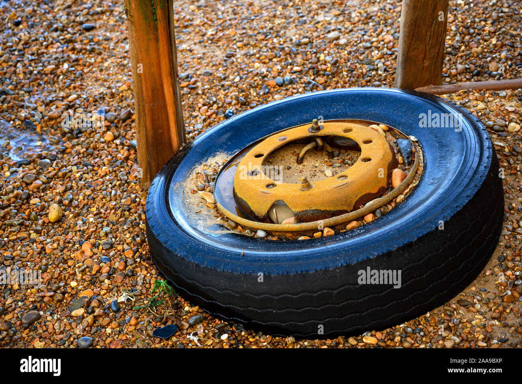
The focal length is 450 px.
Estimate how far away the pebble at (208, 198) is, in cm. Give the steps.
Opposite edges: (199, 191), (215, 203)
Actual size ≈ 13.8 cm
Apparent size = √((215 - 199)² + (203 - 191)²) = 20 px
Distance from the camera = focal length · actual size / apparent size = 450 · 13.8 / 20 = 310.5 cm
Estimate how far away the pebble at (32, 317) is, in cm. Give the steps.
Opposite edges: (22, 323), (39, 312)
Actual size ≈ 12.6 cm
Apparent size = √((39 - 22)² + (323 - 312)²) = 20 px
Distance from the camera = focal length · actual size / apparent size = 450 · 12.6 / 20 = 283.5 cm
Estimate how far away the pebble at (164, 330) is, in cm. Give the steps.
Opposite edges: (152, 335), (177, 327)
Actual size ≈ 15.1 cm
Apparent size = √((177 - 152)² + (335 - 327)²) = 26 px
Distance from the camera = focal length · actual size / apparent size = 450 · 15.1 / 26 = 261.3 cm
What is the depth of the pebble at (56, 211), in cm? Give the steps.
Opposite edges: (54, 203), (54, 222)
Actual size ≈ 15.7 cm
Apparent size = 222 - 203 = 19 px
Distance from the camera = focal length · actual size / apparent size = 450 · 15.7 / 19 = 371.8 cm
